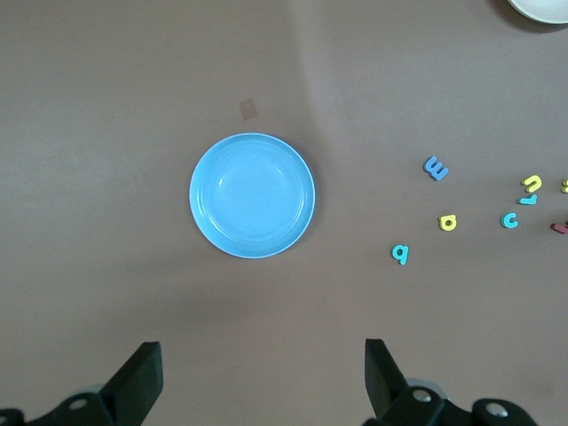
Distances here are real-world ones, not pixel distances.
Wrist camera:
Between point (290, 105) and point (365, 129), how far is it?
0.124 meters
Report the depth value at point (290, 105).
0.544 meters
How far from point (48, 197) is point (239, 400)?
0.482 meters
Report the depth value at point (48, 197).
0.570 meters
distance camera point (37, 171)
0.565 meters
what is distance of point (215, 43) to the camera
0.533 meters
depth of point (365, 129)
0.547 meters
How far do you reckon point (215, 43) is from point (37, 171)?
0.361 meters
